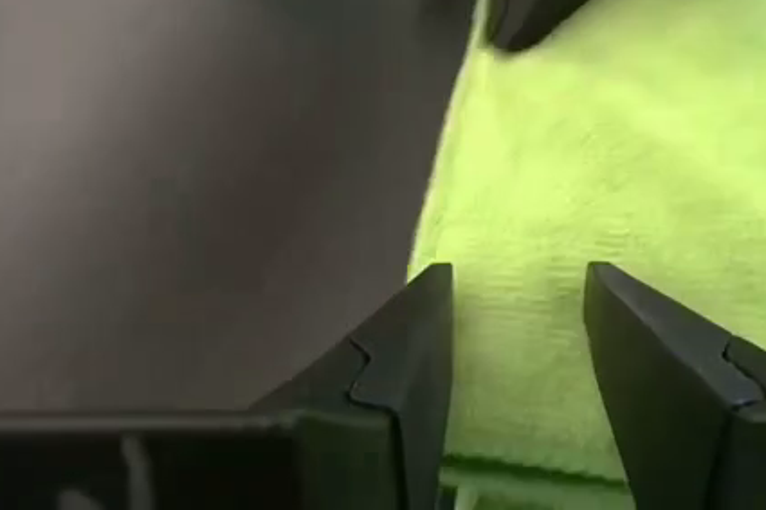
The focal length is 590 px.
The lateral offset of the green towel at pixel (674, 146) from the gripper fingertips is 4 cm to the right.
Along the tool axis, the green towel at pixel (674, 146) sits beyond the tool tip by 4 cm.
